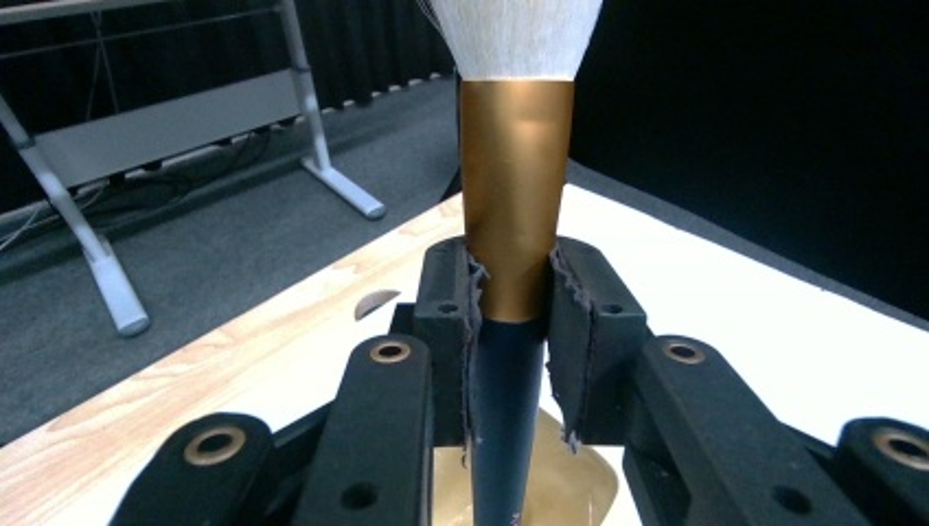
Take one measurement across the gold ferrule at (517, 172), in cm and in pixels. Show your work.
Physical span ≈ 4.6 cm
Edge pixels: (517, 82), (517, 321)
Span in the image = 321 - 82 = 239 px
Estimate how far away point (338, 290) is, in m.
0.430
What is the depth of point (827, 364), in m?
0.331
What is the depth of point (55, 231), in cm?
158.6
